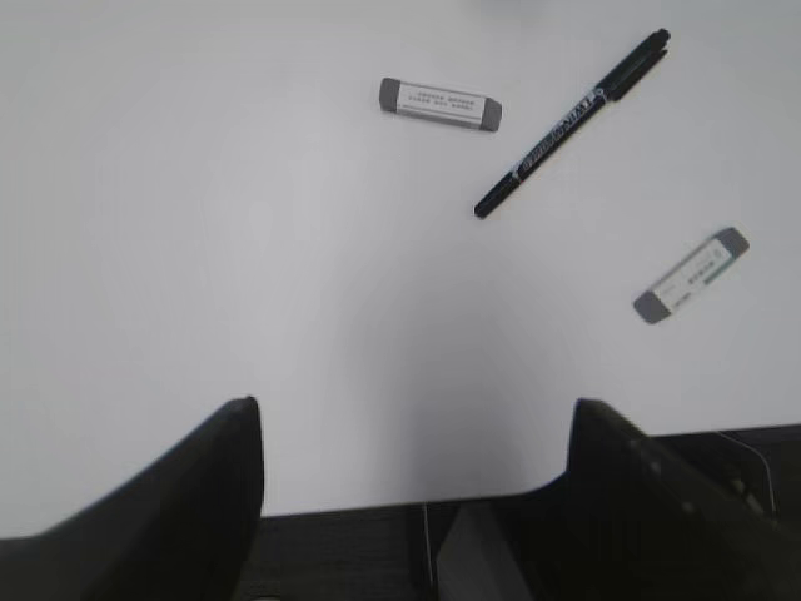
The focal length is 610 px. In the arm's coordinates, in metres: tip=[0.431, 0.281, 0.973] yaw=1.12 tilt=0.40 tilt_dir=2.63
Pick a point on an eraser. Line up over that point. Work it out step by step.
Eraser: at (463, 109)
Spot straight below the gripper: (396, 355)
Gap right in the image ≈ 0.034 m
Gap up in the image ≈ 0.130 m
Image right, in the arm's axes = (cos(yaw), sin(yaw)) = (cos(1.12), sin(1.12)) = (0.436, 0.900)
Image up, in the arm's axes = (-sin(yaw), cos(yaw)) = (-0.900, 0.436)
Move = gap right · image right + gap up · image up = 0.034 · (0.436, 0.900) + 0.130 · (-0.900, 0.436) = (-0.102, 0.087) m
Goal = tip + move = (0.431, 0.281) + (-0.102, 0.087) = (0.329, 0.368) m
Distance to move = √((-0.102)² + 0.087²) = 0.134 m
Lined up to begin with (within 0.02 m)? 0.134 ≥ 0.02, so no
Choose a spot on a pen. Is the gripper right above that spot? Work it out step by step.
Pen: at (648, 53)
Spot straight below the gripper: (396, 355)
Gap right in the image ≈ 0.130 m
Gap up in the image ≈ 0.161 m
Image right, in the arm's axes = (cos(yaw), sin(yaw)) = (cos(1.12), sin(1.12)) = (0.436, 0.900)
Image up, in the arm's axes = (-sin(yaw), cos(yaw)) = (-0.900, 0.436)
Move = gap right · image right + gap up · image up = 0.130 · (0.436, 0.900) + 0.161 · (-0.900, 0.436) = (-0.088, 0.187) m
Goal = tip + move = (0.431, 0.281) + (-0.088, 0.187) = (0.343, 0.468) m
Distance to move = √((-0.088)² + 0.187²) = 0.207 m
Lined up (within 0.02 m)? 0.207 ≥ 0.02, so no
